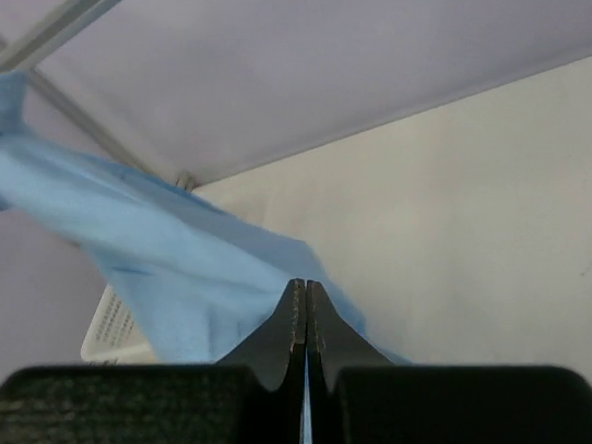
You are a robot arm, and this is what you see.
In this image, the depth of the spot at pixel [128, 95] is roughly 0.953 m.
The distance of the spot at pixel [47, 261] from the spot at pixel [139, 19] is about 0.538 m.
The spot at pixel [73, 110] has a depth from the camera of 1.013 m.
From where the picture was taken, the spot at pixel [139, 19] is about 0.807 m away.
The direct distance between the spot at pixel [117, 75] and the spot at pixel [73, 110] works out to 0.179 m.
Relative to the camera, the spot at pixel [117, 75] sits at a depth of 0.915 m.
Looking through the camera, the spot at pixel [47, 261] is about 0.934 m away.
